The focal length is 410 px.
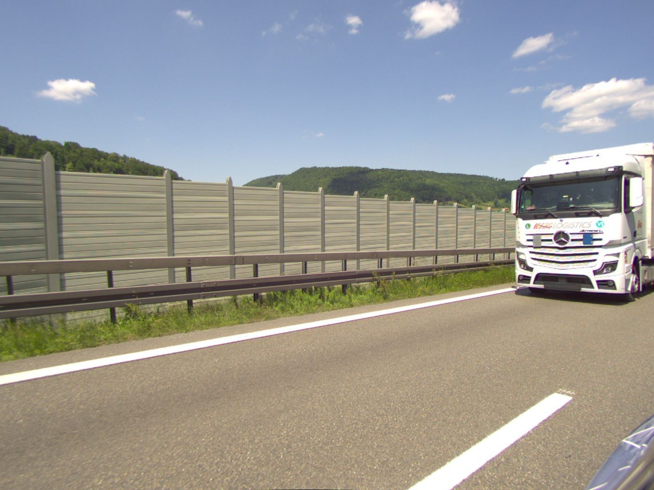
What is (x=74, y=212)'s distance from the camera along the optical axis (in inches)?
389

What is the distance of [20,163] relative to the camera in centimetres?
898

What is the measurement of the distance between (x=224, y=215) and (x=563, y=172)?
9594 millimetres

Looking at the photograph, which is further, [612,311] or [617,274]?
[617,274]

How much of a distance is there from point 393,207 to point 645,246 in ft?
31.0

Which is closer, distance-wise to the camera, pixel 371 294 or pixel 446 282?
pixel 371 294

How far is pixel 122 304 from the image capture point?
6280 mm

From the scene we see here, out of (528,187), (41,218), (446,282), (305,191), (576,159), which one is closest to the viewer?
(41,218)

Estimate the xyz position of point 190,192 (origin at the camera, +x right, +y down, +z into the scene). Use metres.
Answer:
(-4.07, -1.51, 11.89)

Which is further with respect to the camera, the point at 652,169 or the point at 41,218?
the point at 652,169

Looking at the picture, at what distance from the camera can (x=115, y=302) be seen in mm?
6239

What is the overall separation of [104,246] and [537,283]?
449 inches

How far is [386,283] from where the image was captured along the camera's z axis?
1085 cm

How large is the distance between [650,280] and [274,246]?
1090 centimetres

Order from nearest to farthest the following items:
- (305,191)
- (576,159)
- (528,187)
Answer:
(576,159) → (528,187) → (305,191)

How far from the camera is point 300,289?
863 cm

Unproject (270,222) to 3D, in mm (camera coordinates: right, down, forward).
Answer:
(-1942, -743, 13900)

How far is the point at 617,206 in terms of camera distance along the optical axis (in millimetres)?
9769

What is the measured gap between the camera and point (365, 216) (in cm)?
1727

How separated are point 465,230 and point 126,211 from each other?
1796 centimetres

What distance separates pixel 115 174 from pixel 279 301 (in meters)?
5.90

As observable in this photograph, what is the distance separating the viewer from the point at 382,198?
17958mm

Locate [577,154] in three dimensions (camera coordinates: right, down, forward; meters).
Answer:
(7.09, -2.46, 11.79)
